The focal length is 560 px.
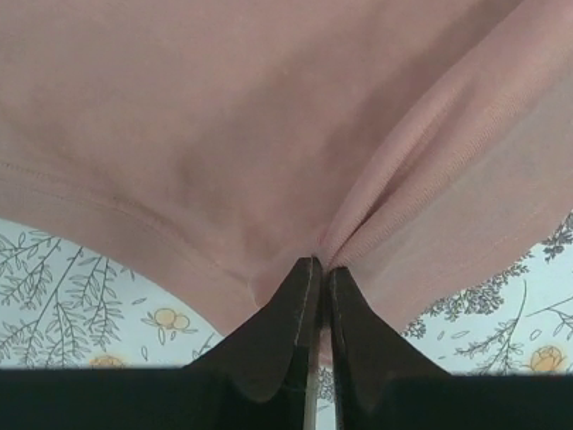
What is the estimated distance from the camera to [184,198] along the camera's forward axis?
0.771ft

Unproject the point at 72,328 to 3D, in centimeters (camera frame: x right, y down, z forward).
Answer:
(-9.9, 5.3, 26.5)

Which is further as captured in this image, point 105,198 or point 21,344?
point 21,344

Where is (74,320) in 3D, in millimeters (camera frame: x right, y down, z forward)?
(-97, 49, 263)

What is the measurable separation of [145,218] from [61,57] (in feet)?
0.23

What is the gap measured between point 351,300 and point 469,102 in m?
0.10

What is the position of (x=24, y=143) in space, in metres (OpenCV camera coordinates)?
(-0.102, -0.028, 0.224)

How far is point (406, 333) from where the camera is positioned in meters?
0.27

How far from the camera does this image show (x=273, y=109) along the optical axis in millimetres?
218

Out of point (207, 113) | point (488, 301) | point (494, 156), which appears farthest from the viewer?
point (488, 301)

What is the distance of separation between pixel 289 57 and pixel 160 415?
0.19 meters

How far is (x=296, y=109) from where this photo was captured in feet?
0.71

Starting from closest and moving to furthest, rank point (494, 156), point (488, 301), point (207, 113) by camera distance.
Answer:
point (494, 156)
point (207, 113)
point (488, 301)

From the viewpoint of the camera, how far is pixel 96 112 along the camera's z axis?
0.22 metres

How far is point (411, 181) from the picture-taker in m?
0.17

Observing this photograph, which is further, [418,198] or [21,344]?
[21,344]

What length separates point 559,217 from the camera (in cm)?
23.8

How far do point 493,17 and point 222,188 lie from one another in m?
0.12

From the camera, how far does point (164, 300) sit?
0.26m

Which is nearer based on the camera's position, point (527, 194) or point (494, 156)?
point (494, 156)

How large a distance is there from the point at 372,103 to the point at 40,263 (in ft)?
0.52

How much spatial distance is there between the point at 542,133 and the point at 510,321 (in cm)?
10.6

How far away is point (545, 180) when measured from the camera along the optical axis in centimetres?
22.1
